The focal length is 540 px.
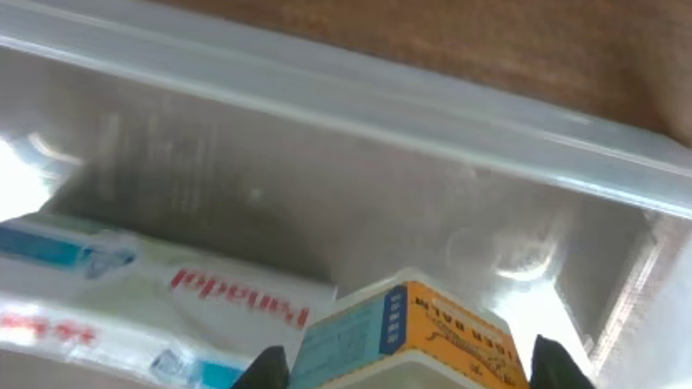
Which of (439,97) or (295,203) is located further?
(295,203)

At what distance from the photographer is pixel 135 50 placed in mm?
192

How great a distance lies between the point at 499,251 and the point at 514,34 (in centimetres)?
8.0

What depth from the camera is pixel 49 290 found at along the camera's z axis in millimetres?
177

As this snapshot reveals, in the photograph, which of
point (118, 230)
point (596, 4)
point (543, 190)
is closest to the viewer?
point (596, 4)

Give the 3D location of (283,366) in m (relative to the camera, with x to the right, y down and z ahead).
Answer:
(-0.009, 0.026, 0.083)

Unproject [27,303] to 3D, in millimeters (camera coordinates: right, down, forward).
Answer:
(-98, 34, 174)

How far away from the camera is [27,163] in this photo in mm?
215

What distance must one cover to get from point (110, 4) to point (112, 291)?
0.097m

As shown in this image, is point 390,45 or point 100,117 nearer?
point 390,45

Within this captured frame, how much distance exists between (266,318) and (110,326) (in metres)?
0.048

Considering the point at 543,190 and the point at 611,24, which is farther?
the point at 543,190

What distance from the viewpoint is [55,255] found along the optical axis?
0.189 meters

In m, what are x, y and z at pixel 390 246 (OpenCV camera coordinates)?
(0.017, 0.020, 0.207)

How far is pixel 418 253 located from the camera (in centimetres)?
20.7

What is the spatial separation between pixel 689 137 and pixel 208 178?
17.2 cm

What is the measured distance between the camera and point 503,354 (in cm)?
7.9

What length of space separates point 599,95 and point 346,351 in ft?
0.464

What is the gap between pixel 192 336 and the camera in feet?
0.568

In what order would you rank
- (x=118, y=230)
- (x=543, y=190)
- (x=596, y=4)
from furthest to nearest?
(x=118, y=230) > (x=543, y=190) > (x=596, y=4)

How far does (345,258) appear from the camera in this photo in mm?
212

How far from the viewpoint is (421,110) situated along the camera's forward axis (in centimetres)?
18.5
